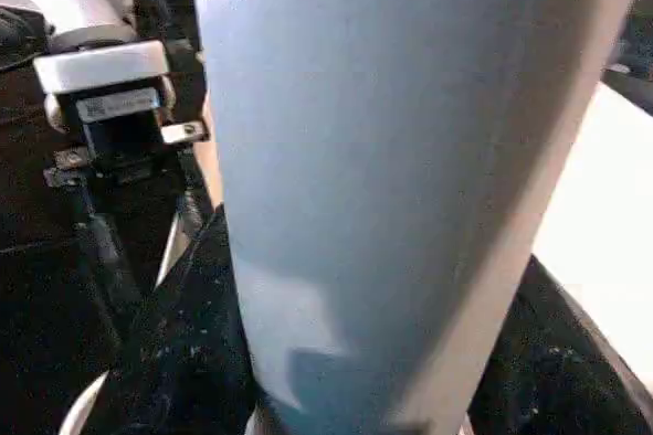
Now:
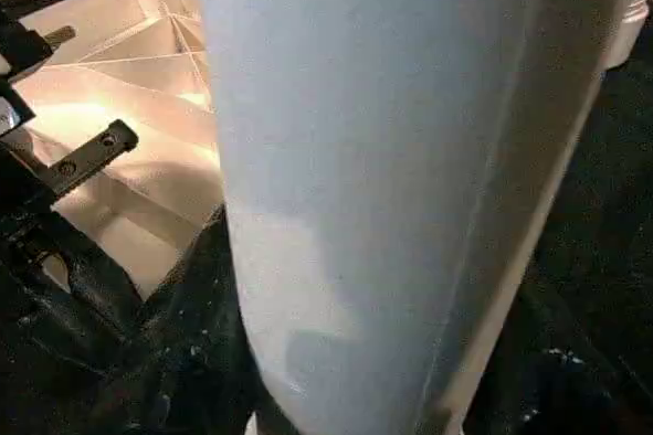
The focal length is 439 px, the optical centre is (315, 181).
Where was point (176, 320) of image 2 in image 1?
on the gripper
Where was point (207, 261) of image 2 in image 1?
on the gripper
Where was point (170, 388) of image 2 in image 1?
on the gripper
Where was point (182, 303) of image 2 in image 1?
on the gripper
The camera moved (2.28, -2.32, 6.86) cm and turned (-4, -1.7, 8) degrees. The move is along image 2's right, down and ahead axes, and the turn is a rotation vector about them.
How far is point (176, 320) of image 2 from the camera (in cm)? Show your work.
Match in image 1: it moves with the camera, so can't triangulate
Depth ~ 6.5 cm
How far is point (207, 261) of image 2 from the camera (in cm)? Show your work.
Match in image 1: it moves with the camera, so can't triangulate
Depth ~ 7.6 cm
